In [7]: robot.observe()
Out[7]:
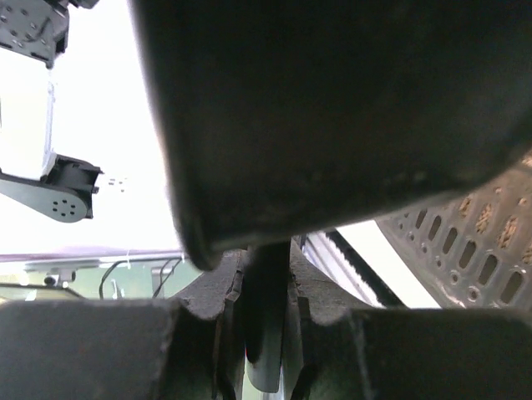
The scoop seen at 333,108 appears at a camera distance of 0.056 metres.
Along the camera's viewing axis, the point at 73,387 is 0.032 metres out.
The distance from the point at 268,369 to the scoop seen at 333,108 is 0.091 metres.
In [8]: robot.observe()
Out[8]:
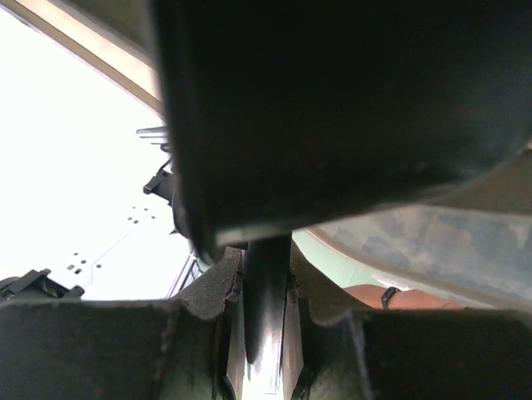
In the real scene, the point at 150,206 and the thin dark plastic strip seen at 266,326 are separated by 0.450 metres, point to point.
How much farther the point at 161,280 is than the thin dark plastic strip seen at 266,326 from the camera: 0.785 metres.
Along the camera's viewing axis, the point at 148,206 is 0.510 metres out.
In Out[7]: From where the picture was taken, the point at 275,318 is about 0.098 metres away.
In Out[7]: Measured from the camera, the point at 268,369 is 0.109 metres away.
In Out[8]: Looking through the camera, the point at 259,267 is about 0.091 metres away.
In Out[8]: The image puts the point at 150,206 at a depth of 0.511 metres.
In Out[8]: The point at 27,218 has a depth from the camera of 0.706 metres.
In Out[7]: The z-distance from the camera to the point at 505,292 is 0.183 metres.
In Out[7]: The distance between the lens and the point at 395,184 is 0.064 metres.
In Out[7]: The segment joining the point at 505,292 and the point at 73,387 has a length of 0.219 metres.
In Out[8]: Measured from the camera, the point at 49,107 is 0.698 metres away.
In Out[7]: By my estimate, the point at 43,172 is 0.465 metres from the camera.
